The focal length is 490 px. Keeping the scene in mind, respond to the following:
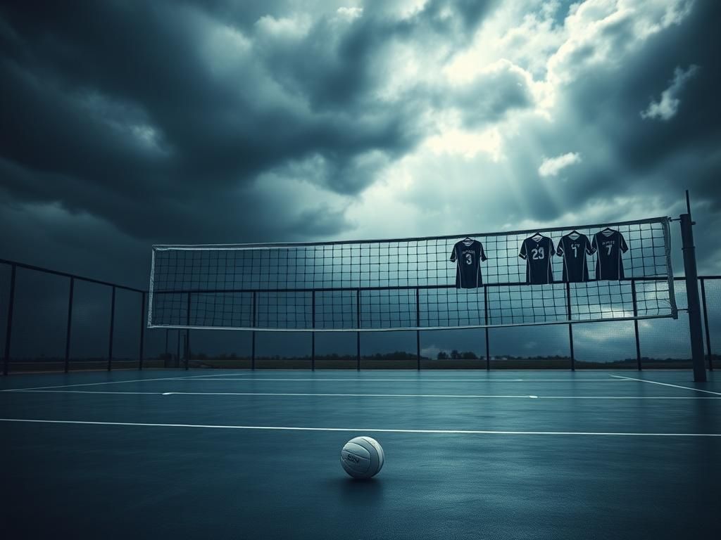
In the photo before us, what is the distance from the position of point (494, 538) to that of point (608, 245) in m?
12.7

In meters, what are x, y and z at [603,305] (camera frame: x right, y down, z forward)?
(6.80, 0.99, 13.61)

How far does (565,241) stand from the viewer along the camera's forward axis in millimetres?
13359

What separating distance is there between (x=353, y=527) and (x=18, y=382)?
12680 mm

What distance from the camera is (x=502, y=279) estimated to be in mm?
16234

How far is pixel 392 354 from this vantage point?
752 inches

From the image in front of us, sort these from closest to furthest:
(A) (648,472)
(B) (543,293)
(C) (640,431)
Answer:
1. (A) (648,472)
2. (C) (640,431)
3. (B) (543,293)

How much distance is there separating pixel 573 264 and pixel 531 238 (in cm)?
131

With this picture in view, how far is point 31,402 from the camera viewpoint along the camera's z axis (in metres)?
7.09

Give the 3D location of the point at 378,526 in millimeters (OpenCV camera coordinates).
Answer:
(78, 1114, 2111)

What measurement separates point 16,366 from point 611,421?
4342 cm

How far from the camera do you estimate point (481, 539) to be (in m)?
1.98

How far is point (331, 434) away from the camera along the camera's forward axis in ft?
14.3

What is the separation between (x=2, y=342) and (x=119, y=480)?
14.1 metres

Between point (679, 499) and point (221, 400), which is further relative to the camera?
point (221, 400)

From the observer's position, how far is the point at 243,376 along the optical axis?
15250mm

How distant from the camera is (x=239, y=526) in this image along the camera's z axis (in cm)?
211

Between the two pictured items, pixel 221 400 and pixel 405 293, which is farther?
pixel 405 293

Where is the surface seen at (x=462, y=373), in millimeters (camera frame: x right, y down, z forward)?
(3633, 3683, 17375)

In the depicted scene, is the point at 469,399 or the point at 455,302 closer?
the point at 469,399

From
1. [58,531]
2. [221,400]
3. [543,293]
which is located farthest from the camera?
[543,293]

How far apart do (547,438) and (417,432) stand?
112 cm

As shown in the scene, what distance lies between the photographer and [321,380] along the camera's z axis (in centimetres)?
1270
